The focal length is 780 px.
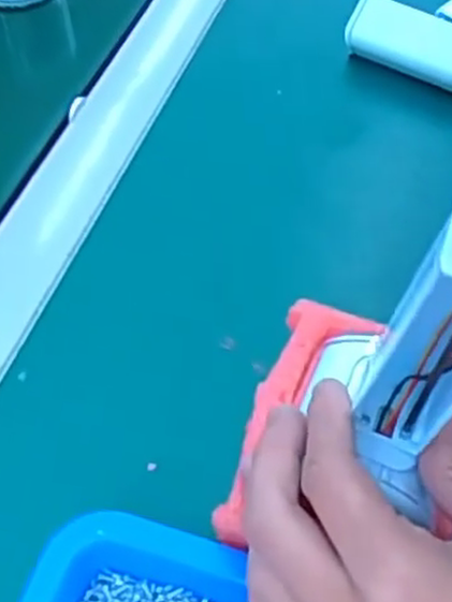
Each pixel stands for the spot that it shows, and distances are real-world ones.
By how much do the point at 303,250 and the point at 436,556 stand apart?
0.289 meters

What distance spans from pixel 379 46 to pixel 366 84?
0.086ft

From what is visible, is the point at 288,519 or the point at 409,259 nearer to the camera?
the point at 288,519

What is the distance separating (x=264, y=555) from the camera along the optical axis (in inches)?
8.58

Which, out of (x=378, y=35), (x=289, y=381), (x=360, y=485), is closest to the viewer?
(x=360, y=485)

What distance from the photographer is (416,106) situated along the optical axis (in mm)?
446

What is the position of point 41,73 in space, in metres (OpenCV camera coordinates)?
(-0.132, -0.164, 0.558)

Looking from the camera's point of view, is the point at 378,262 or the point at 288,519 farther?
the point at 378,262

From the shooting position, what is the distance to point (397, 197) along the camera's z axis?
1.485ft

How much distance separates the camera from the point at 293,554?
212 millimetres

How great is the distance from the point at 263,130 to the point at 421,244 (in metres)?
0.114

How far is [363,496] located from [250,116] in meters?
0.295

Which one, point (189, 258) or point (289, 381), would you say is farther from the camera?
point (189, 258)

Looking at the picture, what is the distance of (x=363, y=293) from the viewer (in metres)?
0.470

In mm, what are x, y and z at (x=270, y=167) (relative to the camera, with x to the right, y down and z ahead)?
(26, -77, 451)

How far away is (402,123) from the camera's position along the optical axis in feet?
1.457

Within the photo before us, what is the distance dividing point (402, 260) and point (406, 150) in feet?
0.213

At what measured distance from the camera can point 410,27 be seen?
42.6 centimetres

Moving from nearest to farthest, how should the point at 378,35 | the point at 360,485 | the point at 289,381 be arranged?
the point at 360,485 < the point at 289,381 < the point at 378,35

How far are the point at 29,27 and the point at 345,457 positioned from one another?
415 mm

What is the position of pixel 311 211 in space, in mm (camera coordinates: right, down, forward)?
(51, -53, 459)

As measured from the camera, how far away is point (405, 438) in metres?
0.244

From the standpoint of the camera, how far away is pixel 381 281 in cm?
46.8
